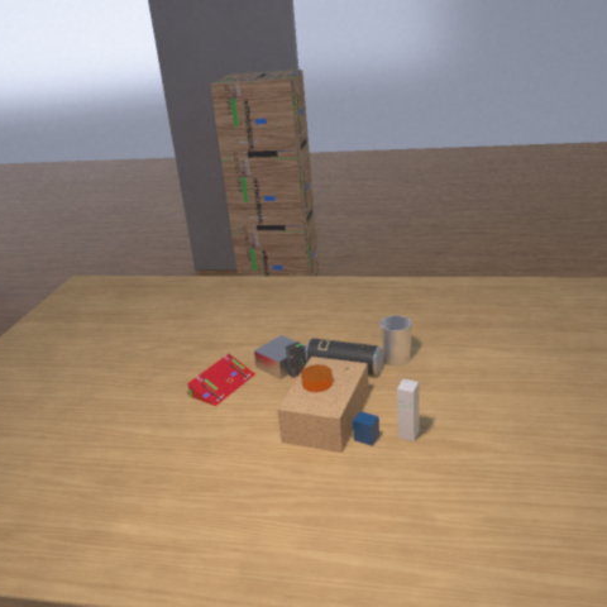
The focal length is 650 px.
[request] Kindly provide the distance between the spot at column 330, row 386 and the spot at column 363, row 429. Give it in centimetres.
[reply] 8.7 cm
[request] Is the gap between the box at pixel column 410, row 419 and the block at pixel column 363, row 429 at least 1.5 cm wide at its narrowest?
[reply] yep
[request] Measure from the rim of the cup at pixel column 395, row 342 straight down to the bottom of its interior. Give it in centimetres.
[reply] 7.3 cm
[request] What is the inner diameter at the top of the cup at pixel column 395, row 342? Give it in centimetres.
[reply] 5.3 cm
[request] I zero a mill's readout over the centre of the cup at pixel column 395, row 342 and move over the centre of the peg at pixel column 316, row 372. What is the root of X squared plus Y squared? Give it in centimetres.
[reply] 21.3 cm
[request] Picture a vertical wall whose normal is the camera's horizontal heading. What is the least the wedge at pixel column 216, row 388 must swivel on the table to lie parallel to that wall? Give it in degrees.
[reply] 56 deg
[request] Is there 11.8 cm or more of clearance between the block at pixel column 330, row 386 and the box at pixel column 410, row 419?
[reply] nope
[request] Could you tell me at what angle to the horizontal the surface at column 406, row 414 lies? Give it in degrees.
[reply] 90 deg
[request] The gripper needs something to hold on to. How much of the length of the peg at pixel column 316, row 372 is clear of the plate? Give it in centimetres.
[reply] 2.0 cm
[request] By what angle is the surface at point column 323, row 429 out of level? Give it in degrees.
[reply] 90 deg
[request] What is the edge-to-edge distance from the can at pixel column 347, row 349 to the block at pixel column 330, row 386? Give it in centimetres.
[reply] 4.2 cm
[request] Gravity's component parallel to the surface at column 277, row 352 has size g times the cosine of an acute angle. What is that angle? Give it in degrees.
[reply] 90 deg
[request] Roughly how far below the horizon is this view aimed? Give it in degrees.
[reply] 27 deg
